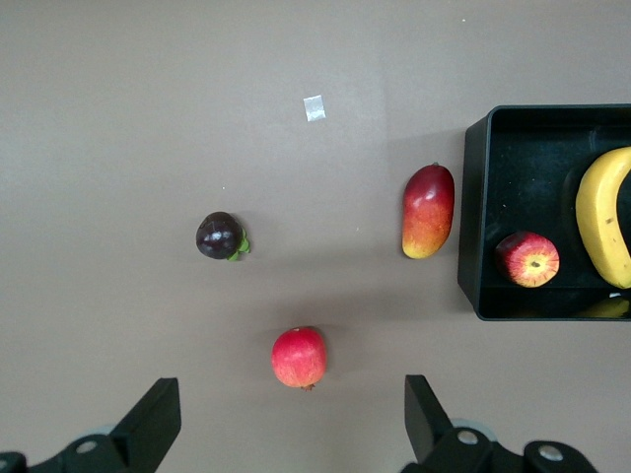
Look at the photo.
From this vantage point, how far off is the pomegranate at column 298, row 358? Give it in mm. Tell me briefly. -> The camera sees the pomegranate at column 298, row 358 at a depth of 495 millimeters.
